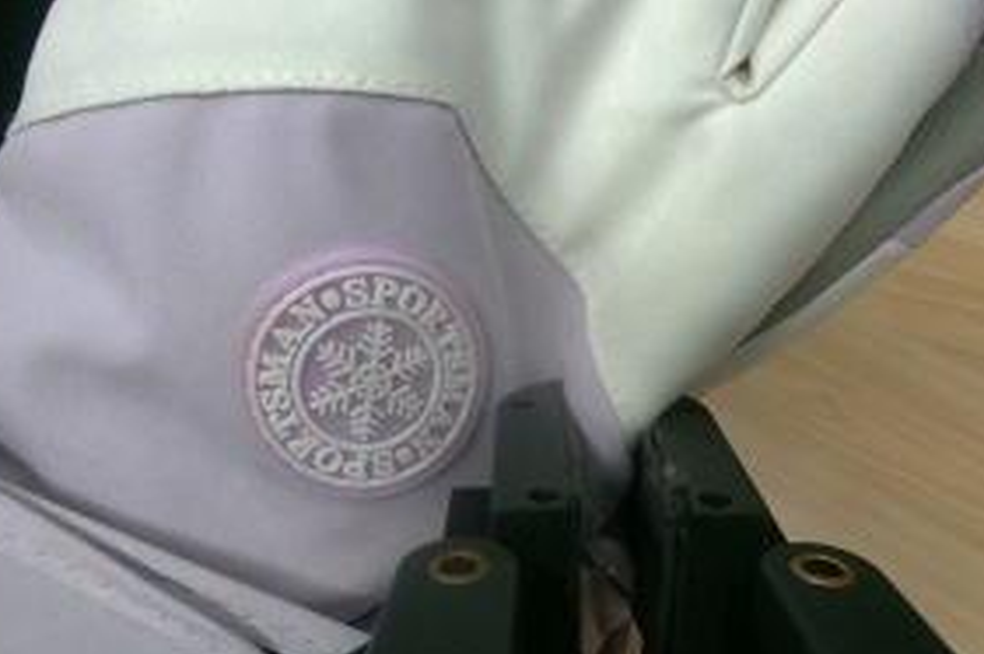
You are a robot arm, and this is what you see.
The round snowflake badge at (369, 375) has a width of 2.7 centimeters.
